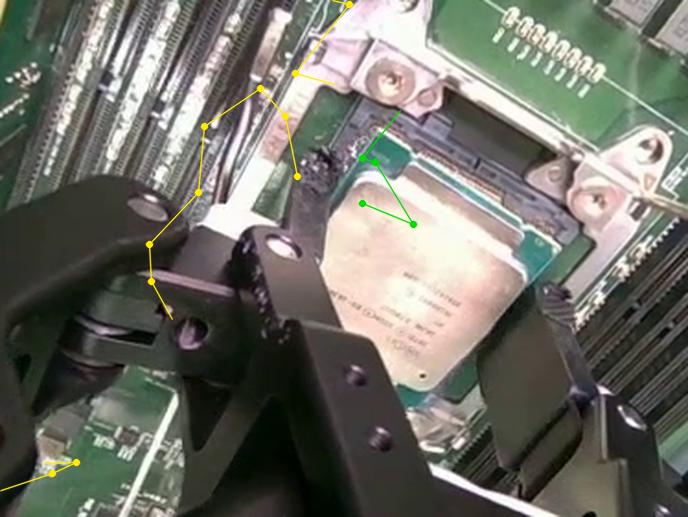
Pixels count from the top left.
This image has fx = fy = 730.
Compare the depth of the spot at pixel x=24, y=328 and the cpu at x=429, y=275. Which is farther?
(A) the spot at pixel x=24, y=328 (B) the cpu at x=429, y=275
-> B
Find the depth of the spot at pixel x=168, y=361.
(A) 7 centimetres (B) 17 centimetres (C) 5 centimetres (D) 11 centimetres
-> D
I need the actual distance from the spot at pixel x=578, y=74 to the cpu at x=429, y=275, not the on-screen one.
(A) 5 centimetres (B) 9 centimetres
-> A
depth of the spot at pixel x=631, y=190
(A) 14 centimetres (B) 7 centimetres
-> A
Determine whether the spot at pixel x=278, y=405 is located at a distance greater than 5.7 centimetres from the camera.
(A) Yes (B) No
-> A
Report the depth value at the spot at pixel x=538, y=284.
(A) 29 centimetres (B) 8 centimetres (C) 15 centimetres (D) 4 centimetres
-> C
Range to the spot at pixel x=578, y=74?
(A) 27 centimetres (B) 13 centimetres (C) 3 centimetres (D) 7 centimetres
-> B
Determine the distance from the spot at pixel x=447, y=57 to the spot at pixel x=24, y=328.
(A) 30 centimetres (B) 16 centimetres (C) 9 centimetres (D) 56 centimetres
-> C
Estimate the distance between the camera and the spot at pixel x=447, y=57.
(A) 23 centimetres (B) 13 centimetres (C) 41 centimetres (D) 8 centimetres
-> B
